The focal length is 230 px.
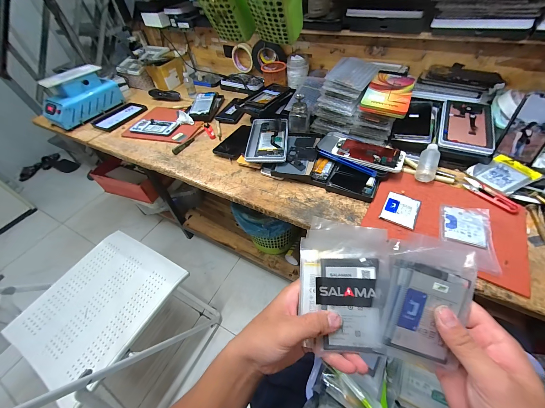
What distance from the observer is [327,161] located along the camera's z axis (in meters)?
0.555

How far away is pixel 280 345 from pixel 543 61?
2.656 feet

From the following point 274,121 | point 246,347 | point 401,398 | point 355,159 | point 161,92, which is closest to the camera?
point 246,347

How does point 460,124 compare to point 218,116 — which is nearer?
point 460,124

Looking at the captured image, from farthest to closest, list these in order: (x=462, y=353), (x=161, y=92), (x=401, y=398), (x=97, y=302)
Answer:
1. (x=161, y=92)
2. (x=97, y=302)
3. (x=401, y=398)
4. (x=462, y=353)

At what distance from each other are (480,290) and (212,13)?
2.198 feet

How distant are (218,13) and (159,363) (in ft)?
3.774

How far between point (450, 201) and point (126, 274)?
0.896 meters

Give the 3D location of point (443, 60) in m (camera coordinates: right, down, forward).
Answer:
(0.449, -0.379, 0.604)

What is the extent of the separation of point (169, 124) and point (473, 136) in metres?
0.800

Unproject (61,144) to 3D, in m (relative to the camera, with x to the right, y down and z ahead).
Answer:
(-1.113, -0.312, 1.213)

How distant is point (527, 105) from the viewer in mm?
459

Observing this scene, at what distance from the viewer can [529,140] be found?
1.563ft

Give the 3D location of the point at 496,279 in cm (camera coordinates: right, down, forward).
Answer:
(34.8, 11.7, 35.7)

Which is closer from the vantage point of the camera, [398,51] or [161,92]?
[398,51]

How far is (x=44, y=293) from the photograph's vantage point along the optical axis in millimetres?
695

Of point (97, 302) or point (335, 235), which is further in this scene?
point (97, 302)

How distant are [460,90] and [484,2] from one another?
16.6cm

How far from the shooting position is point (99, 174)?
1008 mm

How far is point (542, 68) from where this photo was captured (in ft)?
1.727

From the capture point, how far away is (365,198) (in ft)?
1.599

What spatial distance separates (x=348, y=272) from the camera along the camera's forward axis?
10.32 inches

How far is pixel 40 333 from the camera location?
631 millimetres
